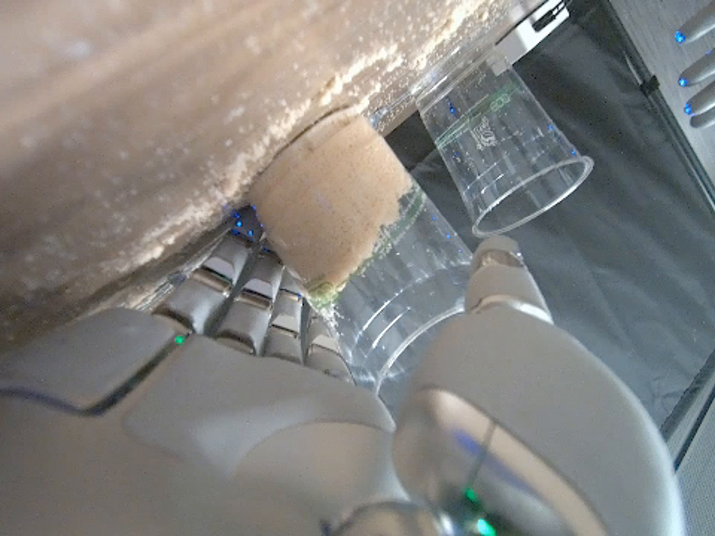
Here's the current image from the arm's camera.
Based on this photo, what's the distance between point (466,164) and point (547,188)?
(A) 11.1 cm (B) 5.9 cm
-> (B)
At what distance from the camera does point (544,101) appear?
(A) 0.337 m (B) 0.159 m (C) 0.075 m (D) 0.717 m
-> (D)
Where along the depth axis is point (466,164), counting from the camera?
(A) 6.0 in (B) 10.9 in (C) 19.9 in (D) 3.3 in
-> (B)
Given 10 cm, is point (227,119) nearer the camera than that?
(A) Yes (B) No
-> (A)
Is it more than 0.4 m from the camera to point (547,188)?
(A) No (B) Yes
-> (A)
